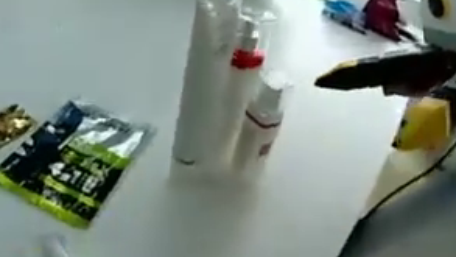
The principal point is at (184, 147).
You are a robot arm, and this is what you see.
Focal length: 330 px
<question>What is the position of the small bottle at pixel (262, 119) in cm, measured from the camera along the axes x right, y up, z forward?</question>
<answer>(7.0, 2.0, 28.2)</answer>
